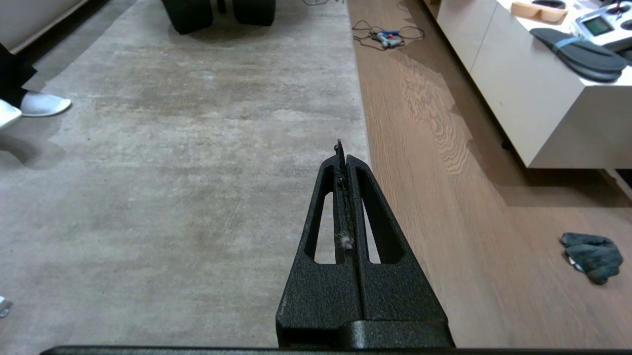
Q1. Guess how far the cloth at column 592, row 257 is from the lens.
A1. 0.868 m

Q2. depth from camera for the spot at column 42, row 171
A2. 1.090 m

Q3. Find the depth of the spot at column 510, row 122.
A3. 1.086 m

Q4. Please report the distance between the lens and the spot at column 20, row 120.
A4. 1.237 m

Q5. Compute the depth of the spot at column 466, row 181 in camera coordinates.
A5. 1.113 m

Q6. What depth would a depth sensor at the camera report for the spot at column 319, row 39?
A6. 1.802 m

